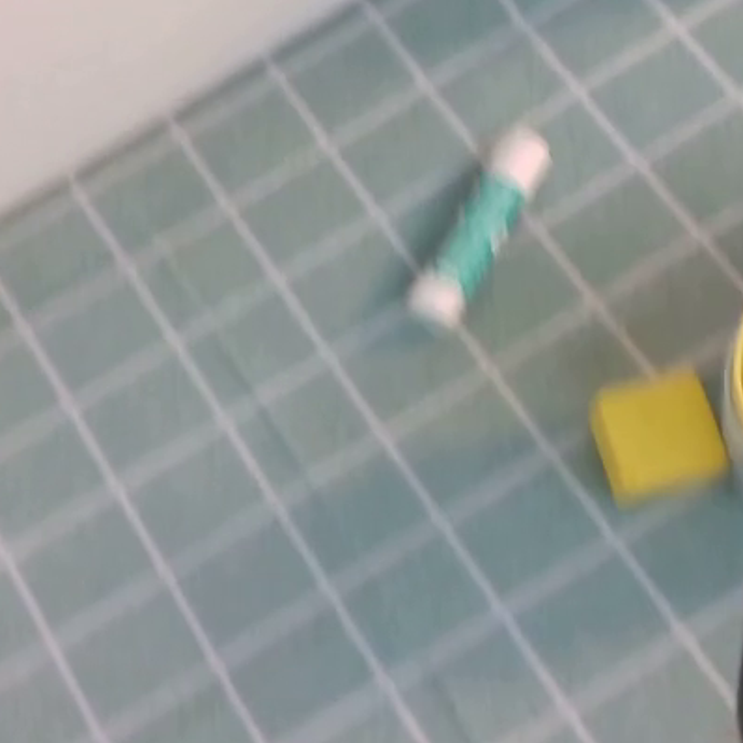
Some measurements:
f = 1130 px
> Check the length of the glue stick at (519, 161). [centimetres] Reply in plain English.
9 centimetres.
> Estimate the glue stick at (519, 161)'s real width, not how big it looks in the image. [centimetres] Reply in plain English.
My estimate is 2 centimetres.
